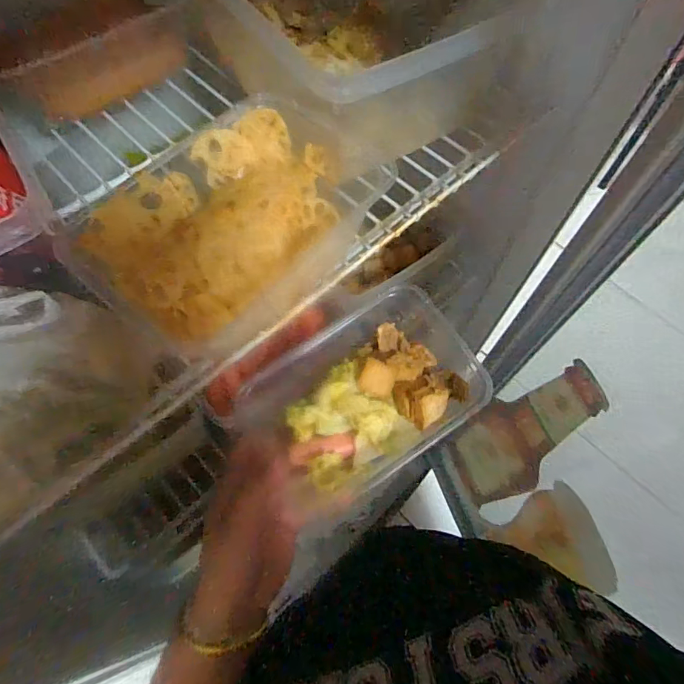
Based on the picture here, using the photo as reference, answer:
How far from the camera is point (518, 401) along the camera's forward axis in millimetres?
767

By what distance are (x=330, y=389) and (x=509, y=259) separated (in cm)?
31.0

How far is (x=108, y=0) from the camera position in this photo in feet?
1.210

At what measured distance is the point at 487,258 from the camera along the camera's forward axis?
56.3cm

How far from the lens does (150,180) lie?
0.897 feet

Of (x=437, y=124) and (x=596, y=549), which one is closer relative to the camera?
(x=437, y=124)

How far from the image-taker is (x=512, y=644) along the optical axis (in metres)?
0.335

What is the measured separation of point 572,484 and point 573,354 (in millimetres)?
198

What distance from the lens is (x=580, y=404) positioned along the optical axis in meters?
0.616

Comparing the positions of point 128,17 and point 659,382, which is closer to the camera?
point 128,17

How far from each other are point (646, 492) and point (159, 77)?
2.341ft

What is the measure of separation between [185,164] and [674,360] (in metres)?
0.549

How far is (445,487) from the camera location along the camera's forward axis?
4.186 ft

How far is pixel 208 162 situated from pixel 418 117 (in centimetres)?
17.1

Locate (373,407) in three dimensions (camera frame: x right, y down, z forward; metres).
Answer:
(0.024, 0.048, 0.348)

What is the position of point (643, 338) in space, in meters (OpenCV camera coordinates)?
(0.360, -0.005, 0.562)

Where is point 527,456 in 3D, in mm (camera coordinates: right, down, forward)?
(320, 197, 812)

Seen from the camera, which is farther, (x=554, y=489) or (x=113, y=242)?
(x=554, y=489)

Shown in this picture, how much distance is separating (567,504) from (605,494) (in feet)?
0.277

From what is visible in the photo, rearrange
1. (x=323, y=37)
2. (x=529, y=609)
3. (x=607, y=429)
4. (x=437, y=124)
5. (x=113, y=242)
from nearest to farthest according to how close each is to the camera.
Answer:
(x=113, y=242) < (x=529, y=609) < (x=437, y=124) < (x=323, y=37) < (x=607, y=429)

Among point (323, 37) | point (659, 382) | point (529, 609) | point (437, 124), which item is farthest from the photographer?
point (659, 382)

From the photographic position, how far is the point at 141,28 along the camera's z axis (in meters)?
0.391

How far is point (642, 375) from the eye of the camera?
57.7cm
